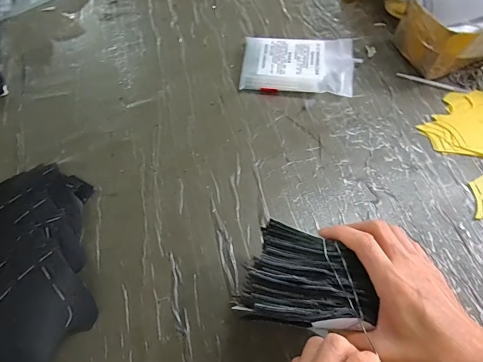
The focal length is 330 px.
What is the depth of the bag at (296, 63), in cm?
53.9
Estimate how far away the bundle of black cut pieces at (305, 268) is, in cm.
30.8
